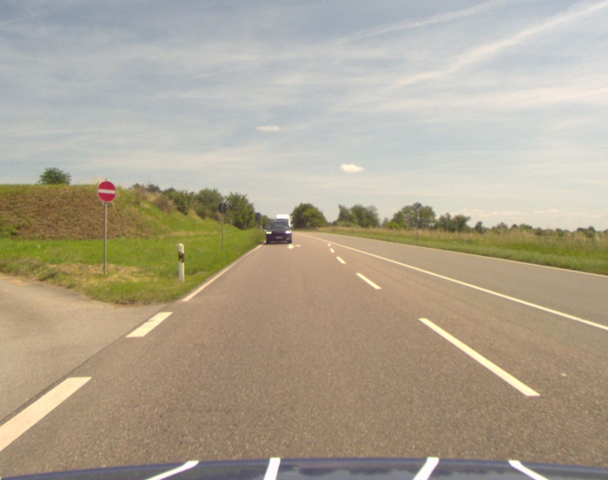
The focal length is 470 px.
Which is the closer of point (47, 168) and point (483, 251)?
point (483, 251)

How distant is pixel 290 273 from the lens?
47.6ft

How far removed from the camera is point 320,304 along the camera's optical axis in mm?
9202

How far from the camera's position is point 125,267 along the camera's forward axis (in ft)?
46.7

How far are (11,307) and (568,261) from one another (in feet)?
51.5

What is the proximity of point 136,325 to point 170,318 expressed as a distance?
23.7 inches

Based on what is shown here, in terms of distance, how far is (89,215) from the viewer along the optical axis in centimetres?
2561

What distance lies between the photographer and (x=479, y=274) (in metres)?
13.7

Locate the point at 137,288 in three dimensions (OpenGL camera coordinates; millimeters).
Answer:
(-4224, -1195, -11524)

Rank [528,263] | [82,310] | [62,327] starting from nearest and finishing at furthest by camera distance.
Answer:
[62,327], [82,310], [528,263]

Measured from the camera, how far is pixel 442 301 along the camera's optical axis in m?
9.40

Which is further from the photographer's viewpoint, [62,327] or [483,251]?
[483,251]

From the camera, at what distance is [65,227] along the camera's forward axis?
2408cm

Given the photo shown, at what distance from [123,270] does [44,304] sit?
4.29 m

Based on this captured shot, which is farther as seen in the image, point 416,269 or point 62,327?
point 416,269

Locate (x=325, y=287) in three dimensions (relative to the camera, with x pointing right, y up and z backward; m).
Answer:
(0.48, -1.14, -11.51)

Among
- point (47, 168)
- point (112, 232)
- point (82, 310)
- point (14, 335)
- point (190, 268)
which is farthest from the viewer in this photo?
point (47, 168)

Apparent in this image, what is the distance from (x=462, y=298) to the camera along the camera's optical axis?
9.72m

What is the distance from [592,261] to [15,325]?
16.5 metres

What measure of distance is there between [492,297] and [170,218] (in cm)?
2626

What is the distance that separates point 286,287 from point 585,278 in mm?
7818

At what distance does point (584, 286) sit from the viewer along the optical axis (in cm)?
1139

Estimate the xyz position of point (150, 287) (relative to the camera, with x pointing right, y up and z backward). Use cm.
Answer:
(-391, -120, -1162)
